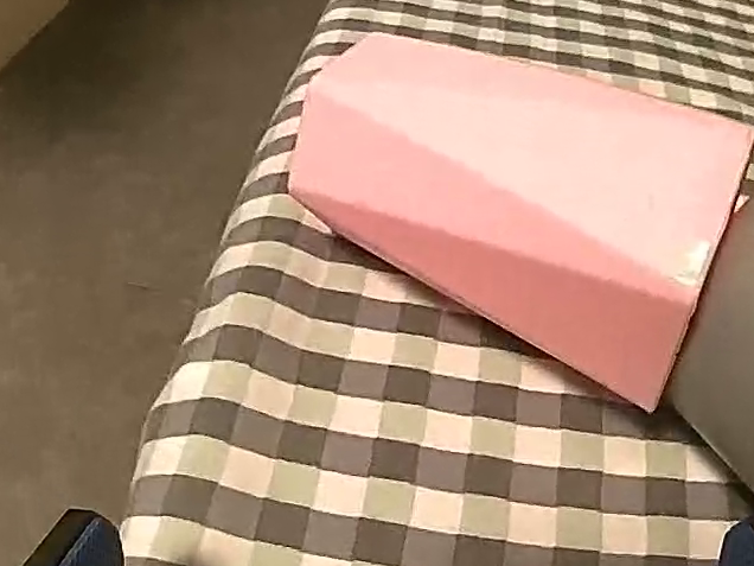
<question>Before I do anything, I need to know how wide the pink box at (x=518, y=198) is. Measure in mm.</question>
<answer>53 mm</answer>
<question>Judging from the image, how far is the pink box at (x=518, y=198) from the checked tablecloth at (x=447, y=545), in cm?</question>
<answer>6.9 cm</answer>
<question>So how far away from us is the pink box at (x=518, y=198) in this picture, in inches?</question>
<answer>5.3 in</answer>
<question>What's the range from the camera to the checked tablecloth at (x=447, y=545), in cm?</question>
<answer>14.1 cm</answer>
